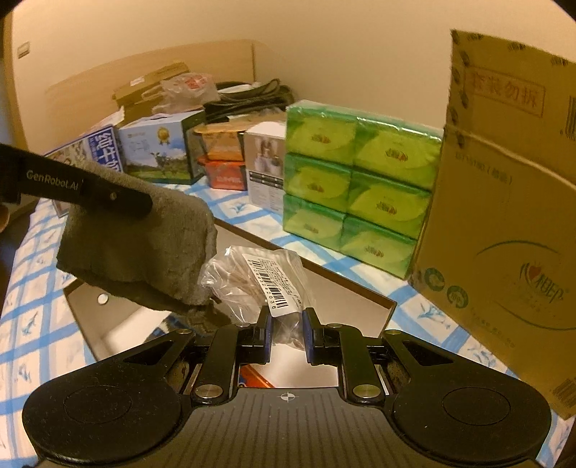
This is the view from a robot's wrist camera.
I'd like the distance from the camera to point (295, 37). A rough figure will do.
Answer: 1052 mm.
For this image, determine the depth of point (286, 209). A rough figure will do.
Answer: 521 mm.
Is point (397, 413) or is point (283, 379) the farther one from the camera?
Answer: Point (283, 379).
How far is point (63, 281) from me, looking through this camera? A rough figure will do.
Answer: 430 mm.
Tell me the distance from the camera to point (285, 46). A rough figure will do.
Answer: 1143 mm.
What depth would a depth sensor at the camera report for point (306, 294)? A rough figure will do.
Answer: 153 mm.
Between point (397, 413) and point (63, 281), what's the distance? A rough figure will do.
Answer: 638 mm.
how far between point (283, 379) and point (286, 209)
A rough figure will do.
Answer: 324 mm.
